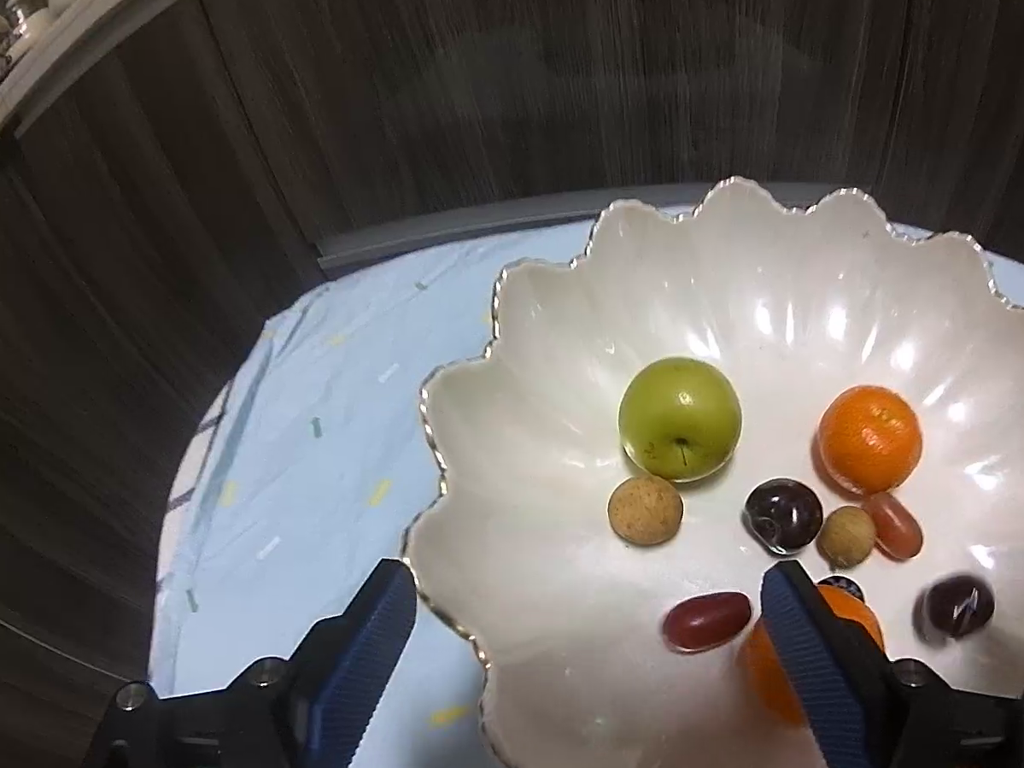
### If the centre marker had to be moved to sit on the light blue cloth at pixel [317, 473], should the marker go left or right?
left

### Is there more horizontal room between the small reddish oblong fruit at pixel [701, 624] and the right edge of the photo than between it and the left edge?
no

